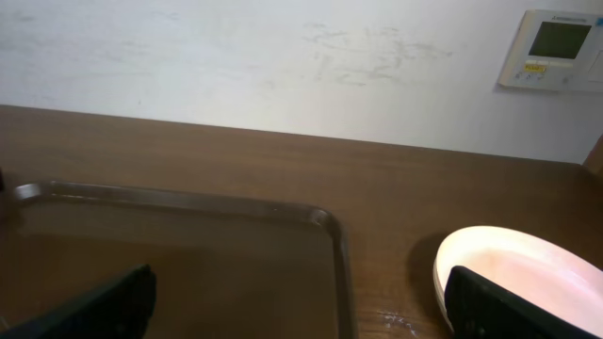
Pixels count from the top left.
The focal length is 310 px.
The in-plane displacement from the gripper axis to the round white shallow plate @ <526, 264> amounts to 247 mm to the right and 161 mm down.
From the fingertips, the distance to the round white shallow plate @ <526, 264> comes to 349 mm.
